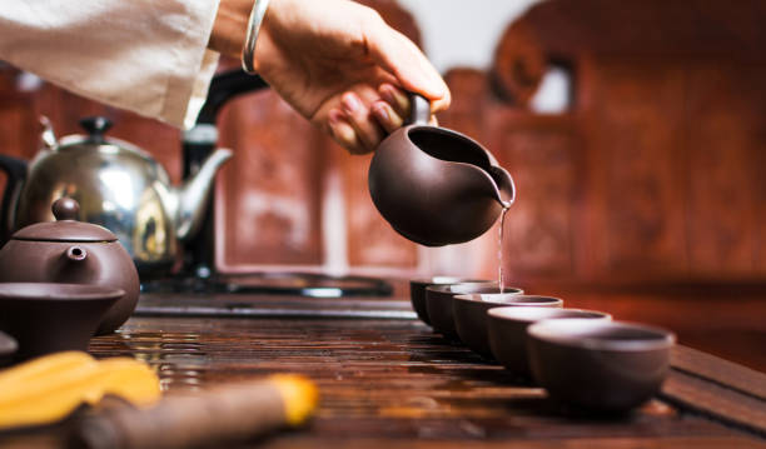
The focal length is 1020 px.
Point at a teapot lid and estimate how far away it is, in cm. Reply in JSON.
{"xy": [65, 227], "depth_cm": 62.0}
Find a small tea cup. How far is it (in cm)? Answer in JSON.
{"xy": [598, 362], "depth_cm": 46.6}
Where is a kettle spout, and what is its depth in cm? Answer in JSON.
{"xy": [197, 195], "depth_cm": 95.5}
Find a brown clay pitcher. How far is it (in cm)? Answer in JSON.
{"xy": [437, 181], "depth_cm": 61.5}
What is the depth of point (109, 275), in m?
0.616
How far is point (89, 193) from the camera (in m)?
0.843
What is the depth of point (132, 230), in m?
0.855
